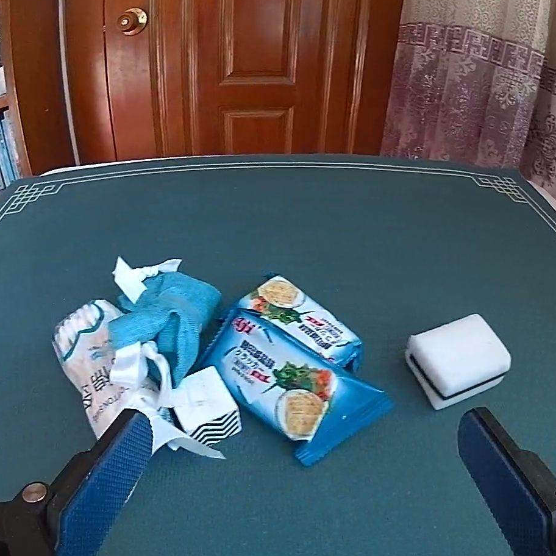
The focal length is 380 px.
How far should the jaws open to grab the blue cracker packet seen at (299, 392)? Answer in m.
0.047 metres
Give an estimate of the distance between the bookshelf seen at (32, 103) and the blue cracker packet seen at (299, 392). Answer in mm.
880 millimetres
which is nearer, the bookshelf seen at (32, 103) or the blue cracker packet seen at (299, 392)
The blue cracker packet
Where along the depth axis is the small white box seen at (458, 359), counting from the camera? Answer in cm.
21.5 centimetres
